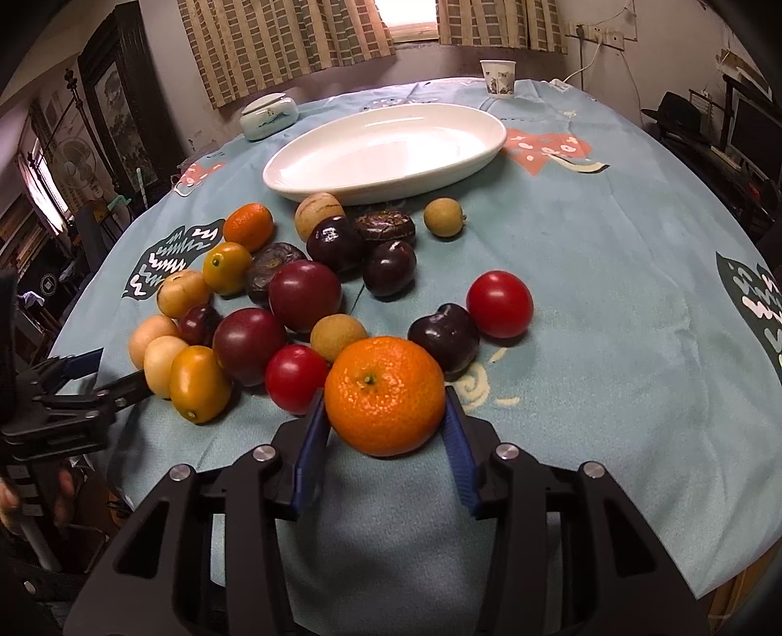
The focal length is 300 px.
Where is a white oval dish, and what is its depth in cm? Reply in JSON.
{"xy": [386, 147], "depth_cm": 31.0}
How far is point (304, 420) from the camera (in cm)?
9.3
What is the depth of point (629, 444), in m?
0.087
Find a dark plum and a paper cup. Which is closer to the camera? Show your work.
Dark plum: pixel (444, 336), depth ~ 12.5 cm
Paper cup: pixel (497, 77), depth ~ 40.4 cm
Depths: 12.5 < 40.4
Closer to the camera: dark plum
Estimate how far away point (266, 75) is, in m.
0.913
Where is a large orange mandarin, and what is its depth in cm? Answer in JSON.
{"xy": [384, 394], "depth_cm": 9.5}
